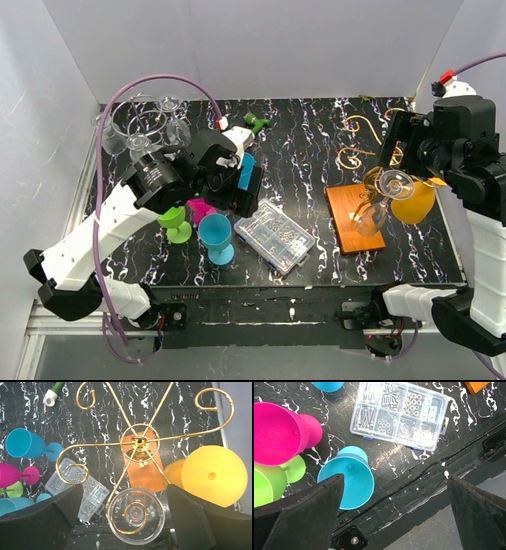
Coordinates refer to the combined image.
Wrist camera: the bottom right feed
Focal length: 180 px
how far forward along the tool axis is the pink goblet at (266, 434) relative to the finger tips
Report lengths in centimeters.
Roughly 12 cm.
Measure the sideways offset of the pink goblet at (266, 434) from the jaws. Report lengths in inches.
Something like 8 in to the left.
